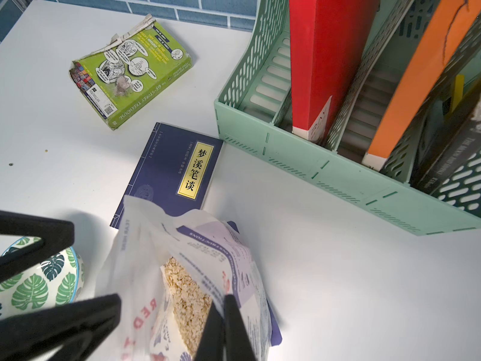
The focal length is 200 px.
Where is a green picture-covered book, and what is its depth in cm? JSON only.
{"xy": [124, 73], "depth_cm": 38.0}
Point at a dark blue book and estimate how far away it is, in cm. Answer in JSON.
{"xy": [175, 168], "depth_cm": 34.5}
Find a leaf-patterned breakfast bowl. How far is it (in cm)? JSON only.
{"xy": [48, 285], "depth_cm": 29.6}
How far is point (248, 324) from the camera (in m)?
0.093
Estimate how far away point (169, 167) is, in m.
0.347
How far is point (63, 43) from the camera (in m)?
0.470
